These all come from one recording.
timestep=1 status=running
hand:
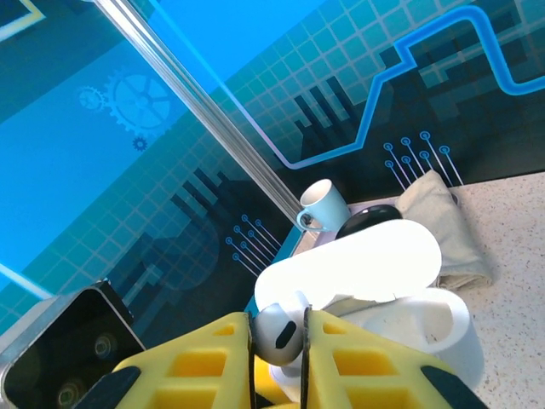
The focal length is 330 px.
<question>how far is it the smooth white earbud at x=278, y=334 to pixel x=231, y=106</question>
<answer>~755 mm.</answer>
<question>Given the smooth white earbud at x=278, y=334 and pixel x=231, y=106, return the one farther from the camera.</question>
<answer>Pixel x=231, y=106.</answer>
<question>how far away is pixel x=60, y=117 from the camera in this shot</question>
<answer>~618 mm.</answer>
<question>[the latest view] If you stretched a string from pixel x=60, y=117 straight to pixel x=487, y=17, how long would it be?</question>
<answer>~707 mm.</answer>
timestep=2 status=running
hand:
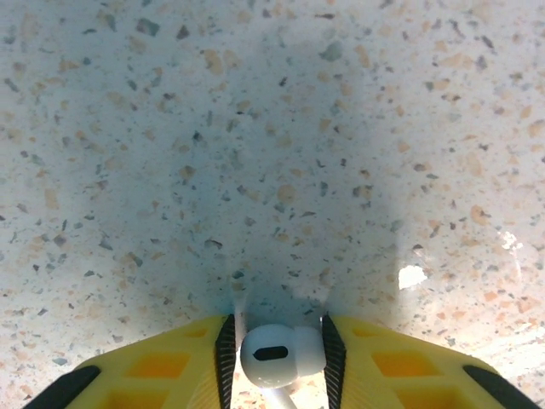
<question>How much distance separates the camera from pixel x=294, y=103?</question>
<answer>~75 mm.</answer>
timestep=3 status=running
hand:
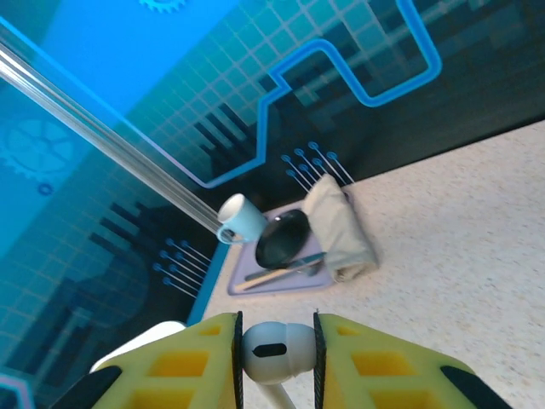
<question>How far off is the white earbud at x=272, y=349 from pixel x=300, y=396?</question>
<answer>~480 mm.</answer>
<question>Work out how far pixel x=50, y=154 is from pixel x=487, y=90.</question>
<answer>~834 mm.</answer>
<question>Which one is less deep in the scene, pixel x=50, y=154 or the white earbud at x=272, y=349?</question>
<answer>The white earbud at x=272, y=349.</answer>
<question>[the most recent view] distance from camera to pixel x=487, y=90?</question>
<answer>~494 mm.</answer>
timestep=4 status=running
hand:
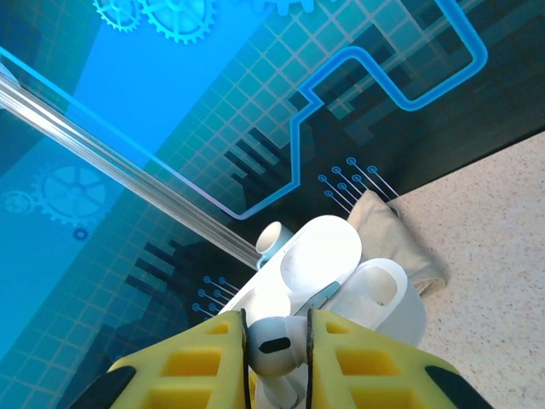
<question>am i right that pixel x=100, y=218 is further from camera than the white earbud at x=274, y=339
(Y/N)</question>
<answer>Y.</answer>
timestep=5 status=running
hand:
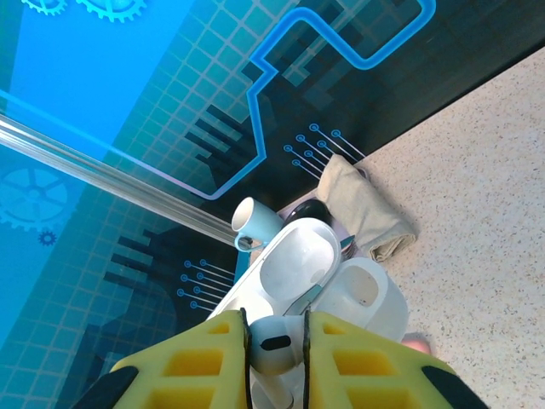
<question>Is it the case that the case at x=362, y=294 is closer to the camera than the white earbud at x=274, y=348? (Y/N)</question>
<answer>N.</answer>
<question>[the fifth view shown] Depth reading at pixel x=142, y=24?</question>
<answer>~498 mm.</answer>
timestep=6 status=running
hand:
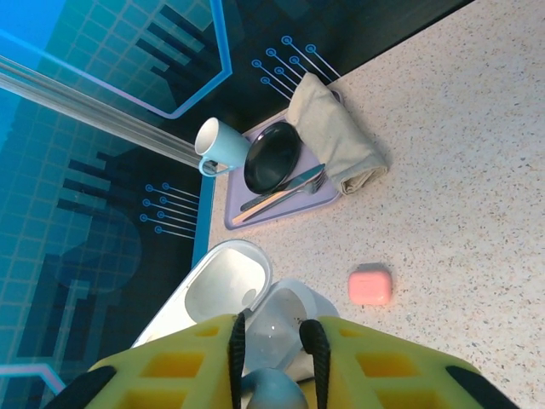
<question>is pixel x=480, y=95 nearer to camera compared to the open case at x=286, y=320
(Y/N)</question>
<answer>N.</answer>
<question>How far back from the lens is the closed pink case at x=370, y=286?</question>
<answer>~426 mm.</answer>
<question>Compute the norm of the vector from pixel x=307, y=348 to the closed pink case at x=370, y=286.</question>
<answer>~356 mm.</answer>
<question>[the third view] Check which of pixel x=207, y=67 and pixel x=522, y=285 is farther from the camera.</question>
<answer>Pixel x=207, y=67.</answer>
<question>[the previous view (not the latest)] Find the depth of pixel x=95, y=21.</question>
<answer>~501 mm.</answer>
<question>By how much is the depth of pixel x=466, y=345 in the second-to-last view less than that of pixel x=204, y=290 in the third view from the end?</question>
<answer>438 mm.</answer>
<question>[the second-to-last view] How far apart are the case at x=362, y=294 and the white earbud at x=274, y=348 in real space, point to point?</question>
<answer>~37 mm.</answer>
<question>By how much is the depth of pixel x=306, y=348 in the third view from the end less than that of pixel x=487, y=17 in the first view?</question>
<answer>345 mm.</answer>
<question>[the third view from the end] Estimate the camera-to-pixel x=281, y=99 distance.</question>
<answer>~571 mm.</answer>
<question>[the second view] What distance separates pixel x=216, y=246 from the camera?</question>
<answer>~86 mm.</answer>
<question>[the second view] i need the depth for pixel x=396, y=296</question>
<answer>~88 mm.</answer>
